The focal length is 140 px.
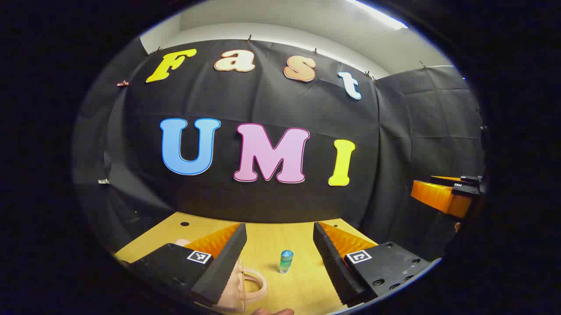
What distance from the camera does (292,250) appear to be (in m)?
0.529

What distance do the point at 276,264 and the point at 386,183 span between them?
91.7cm

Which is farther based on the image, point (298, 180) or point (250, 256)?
point (298, 180)

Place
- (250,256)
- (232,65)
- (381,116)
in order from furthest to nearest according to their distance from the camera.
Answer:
(381,116)
(232,65)
(250,256)

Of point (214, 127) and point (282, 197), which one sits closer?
point (214, 127)

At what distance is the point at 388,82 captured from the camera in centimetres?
75.7

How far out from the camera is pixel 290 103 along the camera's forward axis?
699 mm

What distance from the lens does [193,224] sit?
0.612 meters

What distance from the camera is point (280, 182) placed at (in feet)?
2.389

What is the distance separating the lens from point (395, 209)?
71.3cm

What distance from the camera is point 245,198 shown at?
2.322ft

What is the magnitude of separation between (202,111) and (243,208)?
0.629 meters

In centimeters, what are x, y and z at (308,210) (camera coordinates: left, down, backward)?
(-14.8, 34.2, -79.7)

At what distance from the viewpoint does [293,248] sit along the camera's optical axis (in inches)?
21.72

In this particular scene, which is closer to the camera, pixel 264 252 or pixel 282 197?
pixel 264 252

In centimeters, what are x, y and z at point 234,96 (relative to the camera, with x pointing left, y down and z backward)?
(25.0, -37.5, -62.6)

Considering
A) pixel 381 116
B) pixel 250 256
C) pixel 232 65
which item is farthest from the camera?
pixel 381 116

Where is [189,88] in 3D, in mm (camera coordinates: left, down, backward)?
(515, -450, -552)

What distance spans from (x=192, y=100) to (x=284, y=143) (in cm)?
56.3

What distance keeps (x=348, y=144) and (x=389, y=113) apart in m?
0.519

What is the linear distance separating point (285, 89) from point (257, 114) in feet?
0.763

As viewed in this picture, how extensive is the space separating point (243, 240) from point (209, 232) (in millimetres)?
653

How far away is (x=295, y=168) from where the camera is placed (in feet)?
2.382
